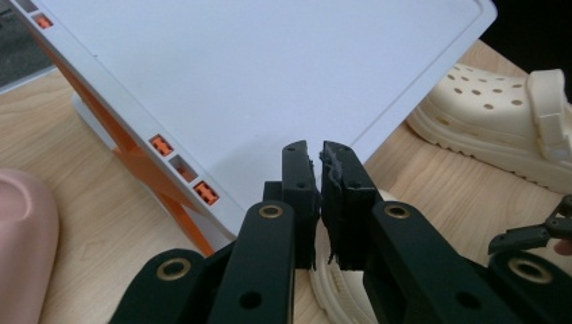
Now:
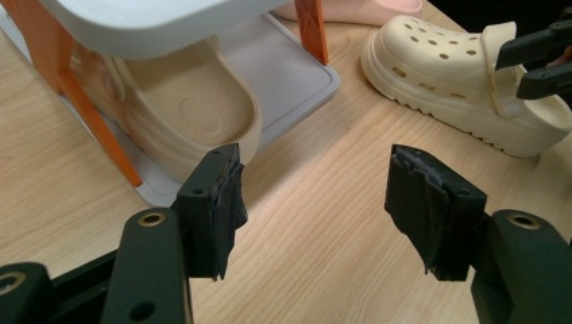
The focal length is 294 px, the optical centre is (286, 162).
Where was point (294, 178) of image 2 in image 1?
hidden
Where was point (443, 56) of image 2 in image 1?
[487, 106]
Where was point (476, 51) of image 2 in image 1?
[522, 101]
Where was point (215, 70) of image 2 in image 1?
hidden
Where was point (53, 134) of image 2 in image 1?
[134, 214]
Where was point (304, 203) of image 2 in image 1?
hidden
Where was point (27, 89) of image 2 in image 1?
[107, 171]
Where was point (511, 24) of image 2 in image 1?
[558, 73]
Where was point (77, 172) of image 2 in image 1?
[160, 250]
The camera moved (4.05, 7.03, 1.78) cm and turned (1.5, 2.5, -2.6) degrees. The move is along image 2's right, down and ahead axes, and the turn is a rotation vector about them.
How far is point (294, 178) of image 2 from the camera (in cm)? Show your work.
Same point in image 1: hidden, so can't triangulate
Depth: about 27.4 cm
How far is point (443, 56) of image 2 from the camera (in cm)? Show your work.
Same point in image 1: (487, 106)
Lens distortion: small
With the camera's turn undone = (487, 106) rotated by (-1.5, -2.5, 2.6) degrees = (470, 124)
Shift in y = 124 - 56 = 68 px
Pixels from centre = 124 - 162 = -38 px
Depth = (focal length * move down - pixels from centre * move ahead) / shift = (294 * 7.03 - (-38) * 1.78) / 68 = (2066.82 - (-67.64)) / 68 = 2134.46 / 68 = 31.4 cm
